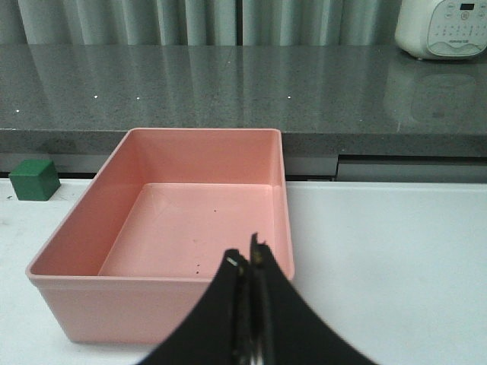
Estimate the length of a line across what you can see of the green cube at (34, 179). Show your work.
Actual size ≈ 6.6 cm
Endpoints: (34, 160), (34, 200)
Apparent size = 200 - 160 = 40 px
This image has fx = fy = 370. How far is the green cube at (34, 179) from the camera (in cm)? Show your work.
Distance = focal length * actual size / apparent size = 370 * 6.6 / 40 = 61.0 cm
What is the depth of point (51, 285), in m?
0.33
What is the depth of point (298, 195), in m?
0.61
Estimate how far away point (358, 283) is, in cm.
45.0
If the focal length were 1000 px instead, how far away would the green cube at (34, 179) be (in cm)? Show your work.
Distance = focal length * actual size / apparent size = 1000 * 6.6 / 40 = 165.0 cm
